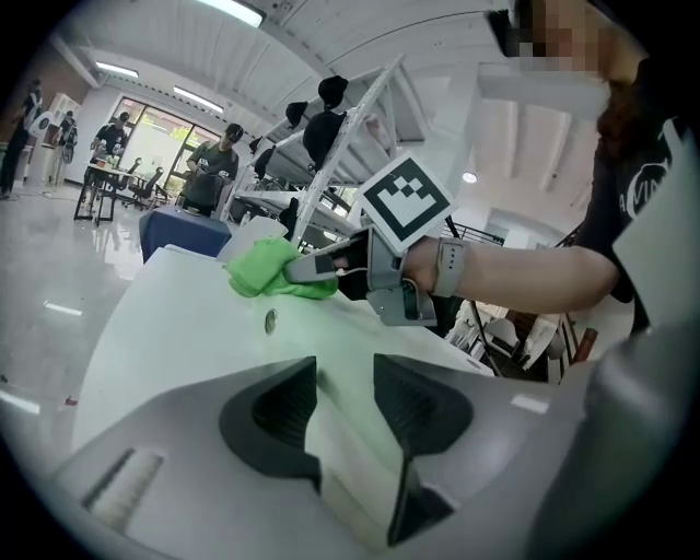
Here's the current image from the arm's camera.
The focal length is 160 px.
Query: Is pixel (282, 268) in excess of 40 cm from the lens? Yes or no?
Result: no
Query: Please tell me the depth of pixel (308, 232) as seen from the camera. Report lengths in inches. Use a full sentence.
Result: The estimated depth of pixel (308, 232) from the camera is 64.1 in.
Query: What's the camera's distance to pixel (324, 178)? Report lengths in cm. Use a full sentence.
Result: Pixel (324, 178) appears at a camera distance of 52.3 cm.
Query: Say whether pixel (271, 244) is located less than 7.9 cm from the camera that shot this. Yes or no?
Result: no
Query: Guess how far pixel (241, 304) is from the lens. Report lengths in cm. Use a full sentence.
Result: Seen from the camera, pixel (241, 304) lies at a depth of 22.5 cm.
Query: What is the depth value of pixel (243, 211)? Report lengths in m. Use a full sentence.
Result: The estimated depth of pixel (243, 211) from the camera is 2.106 m.
